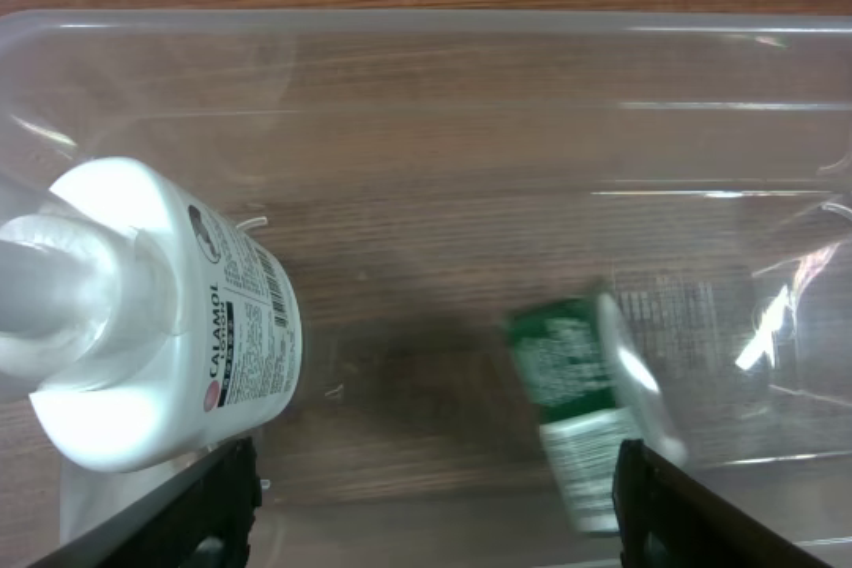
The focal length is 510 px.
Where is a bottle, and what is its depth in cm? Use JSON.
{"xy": [117, 306], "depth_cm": 8.3}
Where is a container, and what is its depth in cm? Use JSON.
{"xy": [486, 158], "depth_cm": 21.2}
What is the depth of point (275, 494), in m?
0.184
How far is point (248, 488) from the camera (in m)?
0.093
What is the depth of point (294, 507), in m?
0.184
